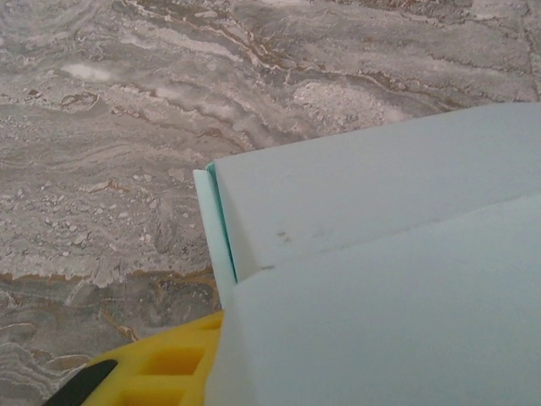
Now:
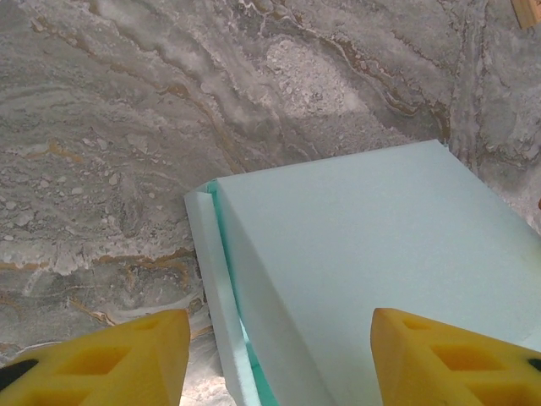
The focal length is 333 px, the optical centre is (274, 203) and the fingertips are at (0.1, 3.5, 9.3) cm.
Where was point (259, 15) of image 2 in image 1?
[283, 71]
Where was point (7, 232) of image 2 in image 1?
[65, 249]
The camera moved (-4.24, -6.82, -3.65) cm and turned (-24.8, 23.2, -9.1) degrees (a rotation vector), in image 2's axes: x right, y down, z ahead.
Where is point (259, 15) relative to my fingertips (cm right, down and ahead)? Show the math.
In image 1: (283, 71)
Lens distortion: small
Without the rotation = (283, 71) rotated by (24.8, -23.2, 9.1) degrees = (164, -178)
Shift in y = -178 - 15 = -193 px
Pixels from centre = -178 - 203 = -381 px
Depth = (focal length * move down - pixels from centre * move ahead) / shift = (333 * (-6.82) - (-381) * (-3.65)) / (-193) = (-2271.06 - 1390.65) / (-193) = -3661.71 / (-193) = 19.0 cm
Right of the camera = (x - centre x) * depth / focal length = (259 - 274) * 19.0 / 333 = -0.9 cm
Down from the camera = (y - centre y) * depth / focal length = (15 - 203) * 19.0 / 333 = -10.7 cm
From the fingertips = (right, down, depth) - fingertips = (-0.9, -10.7, 19.0) - (0.1, 3.5, 9.3) = (-1.0, -14.2, 9.7) cm
Would the fingertips close on that exact spot? no
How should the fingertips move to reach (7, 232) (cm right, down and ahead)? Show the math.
In image 1: (65, 249)
Lens distortion: small
Without the rotation = (65, 249) rotated by (24.8, -23.2, 9.1) degrees = (-234, 14)
Shift in x = -234 - 7 = -241 px
Pixels from centre = -234 - 274 = -508 px
Depth = (focal length * move right - pixels from centre * move ahead) / shift = (333 * (-4.24) - (-508) * (-3.65)) / (-241) = (-1411.92 - 1854.2) / (-241) = -3266.12 / (-241) = 13.6 cm
Right of the camera ≈ -11.1 cm
Down from the camera ≈ 1.2 cm
From the fingertips = (right, down, depth) - fingertips = (-11.1, 1.2, 13.6) - (0.1, 3.5, 9.3) = (-11.2, -2.3, 4.3) cm
Would the fingertips close on that exact spot? no
